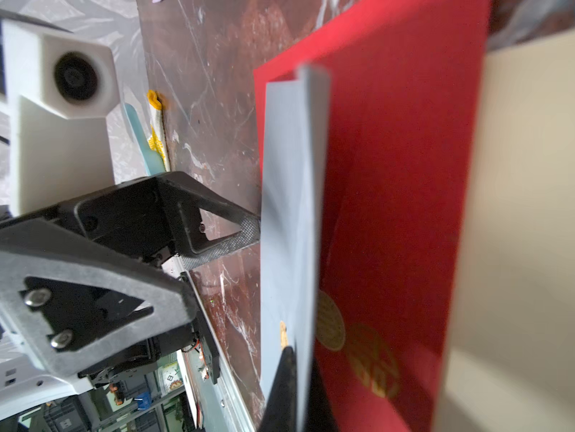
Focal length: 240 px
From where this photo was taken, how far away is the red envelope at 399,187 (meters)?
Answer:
0.07 m.
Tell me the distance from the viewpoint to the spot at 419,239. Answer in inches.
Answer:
3 in.
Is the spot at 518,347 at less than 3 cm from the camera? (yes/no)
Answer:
No.
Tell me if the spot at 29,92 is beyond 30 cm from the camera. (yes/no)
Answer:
No.
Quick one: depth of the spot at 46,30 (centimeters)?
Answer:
10 cm.
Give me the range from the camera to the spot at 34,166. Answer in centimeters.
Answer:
12 cm.
